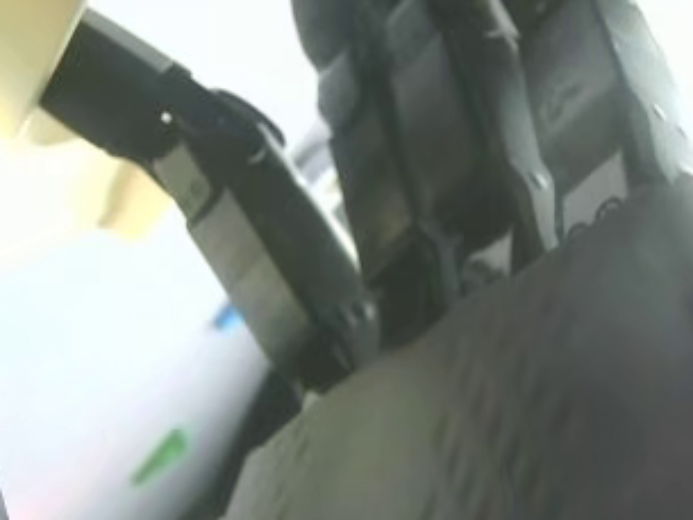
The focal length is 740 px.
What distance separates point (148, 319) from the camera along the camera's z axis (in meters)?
0.388

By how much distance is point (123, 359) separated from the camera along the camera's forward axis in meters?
0.398

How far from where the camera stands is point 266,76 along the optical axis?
0.301 m

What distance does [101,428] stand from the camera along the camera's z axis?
44.5 centimetres

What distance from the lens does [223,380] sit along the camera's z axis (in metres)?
0.595

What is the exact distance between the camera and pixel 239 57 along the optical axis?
0.907 ft

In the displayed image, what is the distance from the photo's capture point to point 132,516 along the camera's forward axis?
2.216 ft
